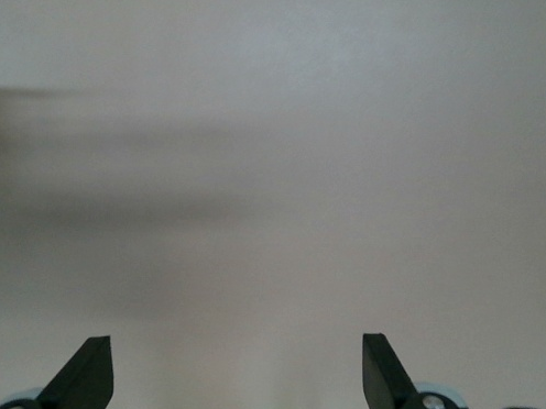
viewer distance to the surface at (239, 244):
62.9 centimetres.
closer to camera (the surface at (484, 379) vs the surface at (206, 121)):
The surface at (206, 121).
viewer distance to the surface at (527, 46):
57.0 centimetres.
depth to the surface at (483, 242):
64.7 centimetres.
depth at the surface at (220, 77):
56.2 centimetres.
